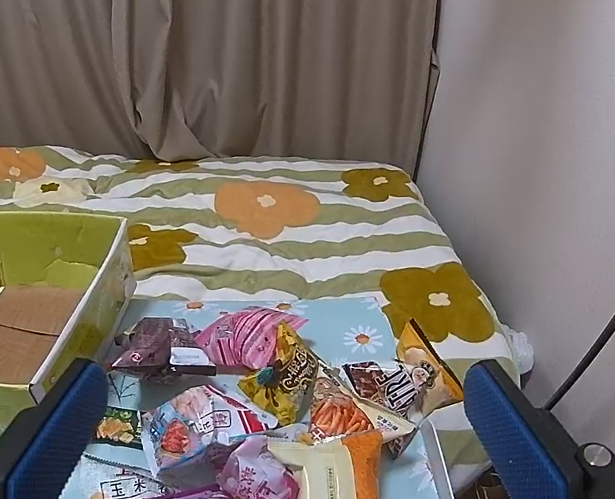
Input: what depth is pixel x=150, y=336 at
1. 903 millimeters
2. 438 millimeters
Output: 2
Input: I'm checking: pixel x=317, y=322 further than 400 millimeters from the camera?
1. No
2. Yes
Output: 2
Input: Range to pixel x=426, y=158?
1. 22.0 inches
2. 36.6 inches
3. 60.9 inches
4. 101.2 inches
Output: 3
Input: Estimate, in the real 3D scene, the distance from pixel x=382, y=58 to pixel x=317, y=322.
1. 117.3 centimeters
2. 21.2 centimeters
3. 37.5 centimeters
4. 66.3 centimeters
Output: 1
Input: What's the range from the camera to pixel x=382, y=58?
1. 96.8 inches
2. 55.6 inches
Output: 2
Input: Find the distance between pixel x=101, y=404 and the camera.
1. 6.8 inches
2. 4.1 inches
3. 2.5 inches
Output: 2
